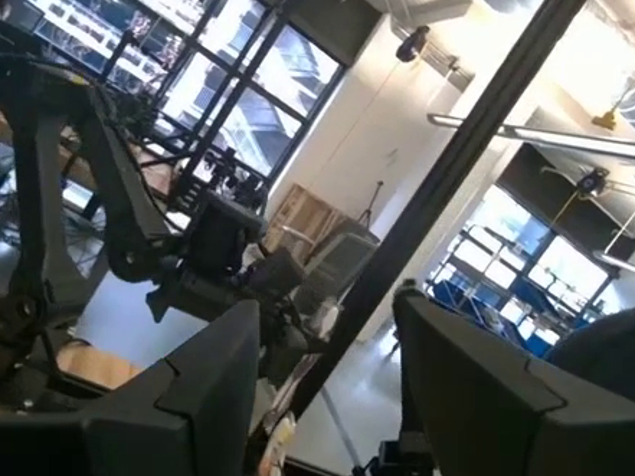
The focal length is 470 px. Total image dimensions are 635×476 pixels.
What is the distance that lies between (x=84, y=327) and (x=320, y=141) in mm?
2914

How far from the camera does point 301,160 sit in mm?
4588

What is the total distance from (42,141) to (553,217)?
5208 mm

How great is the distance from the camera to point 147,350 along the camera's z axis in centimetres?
248.9

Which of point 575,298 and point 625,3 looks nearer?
point 625,3

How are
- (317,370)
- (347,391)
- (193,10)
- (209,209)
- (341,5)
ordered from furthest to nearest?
(341,5), (193,10), (347,391), (317,370), (209,209)

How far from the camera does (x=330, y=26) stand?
4.413 m

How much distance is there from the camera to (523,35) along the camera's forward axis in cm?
59.9

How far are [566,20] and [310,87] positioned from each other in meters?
4.119

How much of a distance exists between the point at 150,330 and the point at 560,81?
3423 mm

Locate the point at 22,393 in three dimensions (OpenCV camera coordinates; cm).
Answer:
(-35.2, 18.6, 53.6)

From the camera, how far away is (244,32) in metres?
4.029

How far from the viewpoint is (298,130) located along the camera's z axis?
455.2 cm

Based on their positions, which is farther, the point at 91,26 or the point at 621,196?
the point at 621,196

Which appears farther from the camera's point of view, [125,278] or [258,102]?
[258,102]

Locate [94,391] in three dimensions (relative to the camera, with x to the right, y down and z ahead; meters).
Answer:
(-0.305, 0.210, 0.619)

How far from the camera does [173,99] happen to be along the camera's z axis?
3.998m

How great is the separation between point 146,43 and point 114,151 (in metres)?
3.867

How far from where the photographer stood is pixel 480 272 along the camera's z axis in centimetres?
494.8

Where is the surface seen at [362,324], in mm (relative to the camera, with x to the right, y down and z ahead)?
(60, 117, 638)

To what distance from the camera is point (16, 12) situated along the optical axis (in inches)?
140.23

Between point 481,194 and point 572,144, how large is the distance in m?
1.370

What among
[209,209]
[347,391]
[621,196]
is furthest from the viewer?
[621,196]
